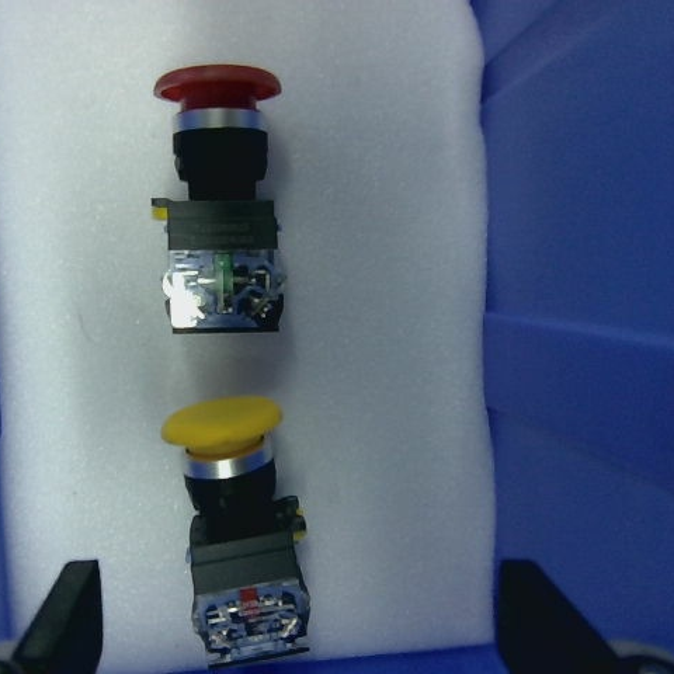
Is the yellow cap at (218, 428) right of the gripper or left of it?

left

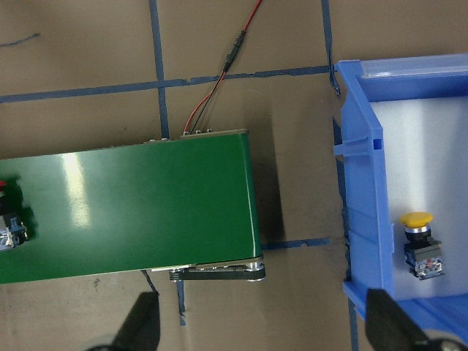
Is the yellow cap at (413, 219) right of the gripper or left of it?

right

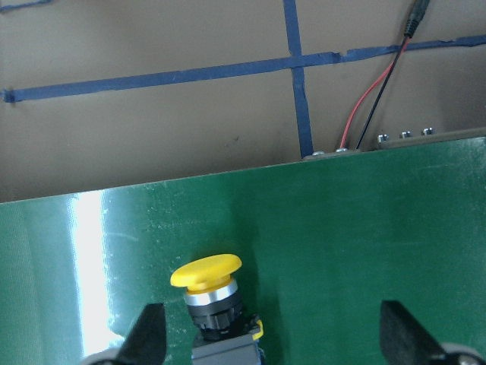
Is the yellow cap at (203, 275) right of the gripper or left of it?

left

